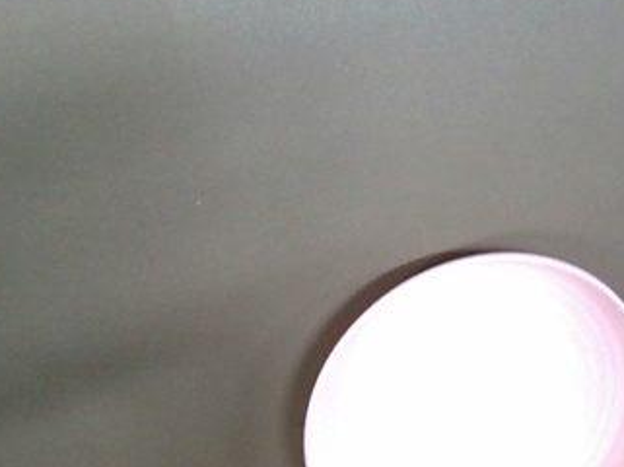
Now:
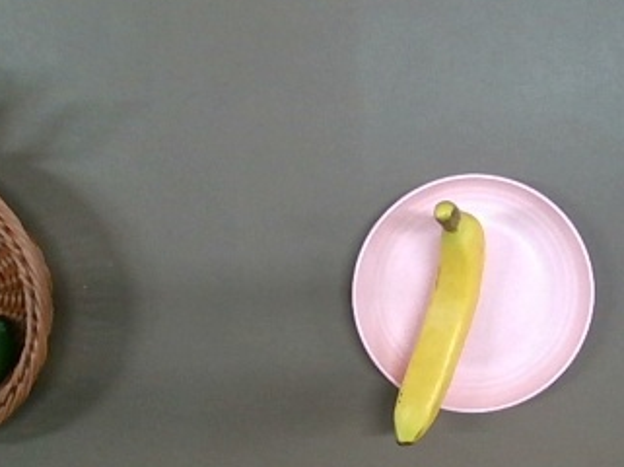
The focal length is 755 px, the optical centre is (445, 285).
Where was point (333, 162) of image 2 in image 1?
[212, 295]
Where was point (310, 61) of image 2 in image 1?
[116, 145]
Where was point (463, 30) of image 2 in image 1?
[368, 24]
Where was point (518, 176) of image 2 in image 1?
[505, 232]
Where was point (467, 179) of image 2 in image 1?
[436, 267]
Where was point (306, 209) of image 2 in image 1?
[191, 376]
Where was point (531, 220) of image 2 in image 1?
[542, 295]
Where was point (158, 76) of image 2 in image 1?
out of view
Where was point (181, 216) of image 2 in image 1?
out of view
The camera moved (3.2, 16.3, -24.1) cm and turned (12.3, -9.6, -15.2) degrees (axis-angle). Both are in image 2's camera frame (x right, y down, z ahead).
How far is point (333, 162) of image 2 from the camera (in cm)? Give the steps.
Same point in image 1: (212, 295)
Lens distortion: small
Corrected for the turn = (212, 295) rotated by (-12.3, 9.6, 15.2) degrees = (325, 410)
Parallax in y = 410 - 162 = 248 px
Pixels from centre = 410 - 285 = 125 px
Depth = (focal length * move down - pixels from centre * move ahead) / parallax = (755 * 16.3 - 125 * (-24.1)) / 248 = (12306.5 - (-3012.5)) / 248 = 15319 / 248 = 61.8 cm
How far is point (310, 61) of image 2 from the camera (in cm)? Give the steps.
Same point in image 1: (116, 145)
Lens distortion: small
Corrected for the turn = (116, 145) rotated by (-12.3, 9.6, 15.2) degrees = (286, 251)
Parallax in y = 251 - 61 = 190 px
Pixels from centre = 251 - 285 = -34 px
Depth = (focal length * move down - pixels from centre * move ahead) / parallax = (755 * 16.3 - (-34) * (-24.1)) / 190 = (12306.5 - 819.4) / 190 = 11487.1 / 190 = 60.5 cm
